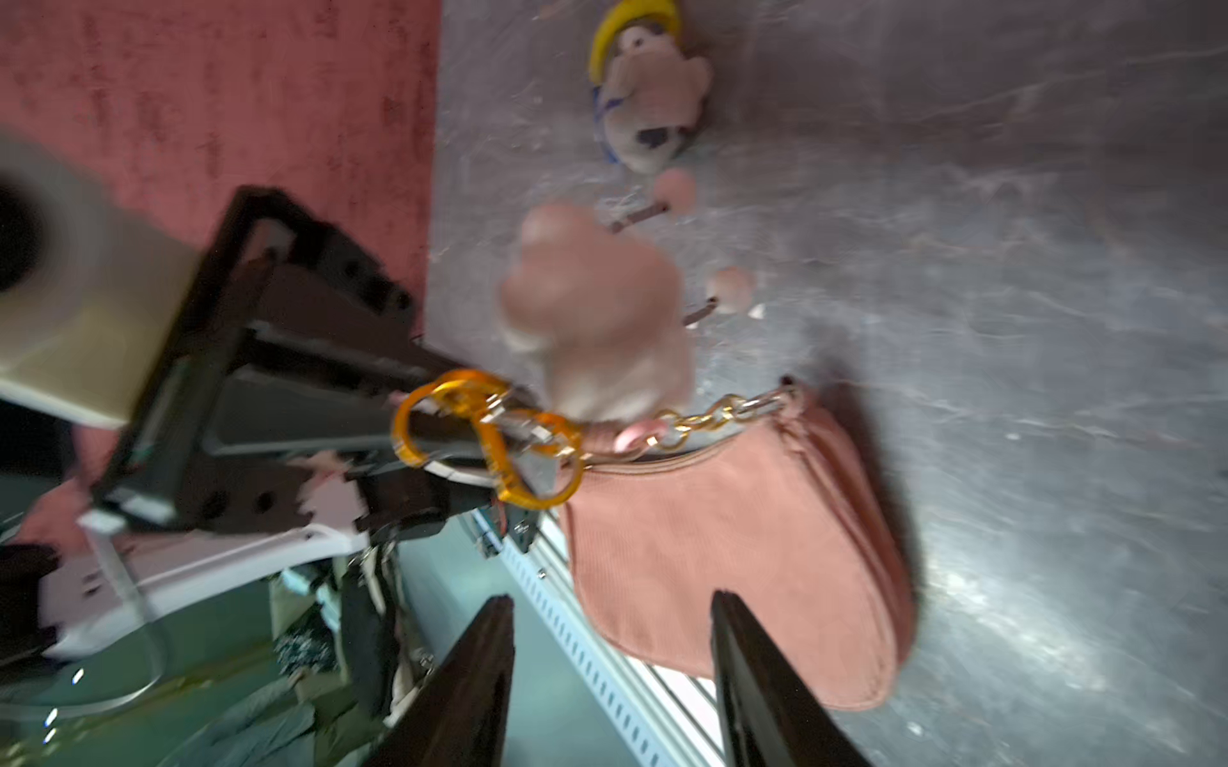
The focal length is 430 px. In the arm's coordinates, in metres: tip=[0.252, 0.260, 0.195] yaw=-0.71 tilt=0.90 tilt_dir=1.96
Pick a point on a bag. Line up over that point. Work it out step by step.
Bag: at (752, 518)
Going straight down, the gripper lands at: (882, 457)
Offset right in the image ≈ -0.060 m
Offset up in the image ≈ -0.044 m
Image right, in the arm's axes = (cos(yaw), sin(yaw)) = (cos(-0.71), sin(-0.71)) = (0.758, -0.652)
Image up, in the arm's axes = (-sin(yaw), cos(yaw)) = (0.652, 0.758)
Move = offset right × image right + offset up × image up = -0.060 × (0.758, -0.652) + (-0.044) × (0.652, 0.758) = (-0.074, 0.006) m
New position = tip + move = (0.252, 0.260) + (-0.074, 0.006) = (0.178, 0.266) m
Distance to move = √((-0.074)² + 0.006²) = 0.074 m
Lined up before moving (within 0.02 m)? 0.074 ≥ 0.02, so no
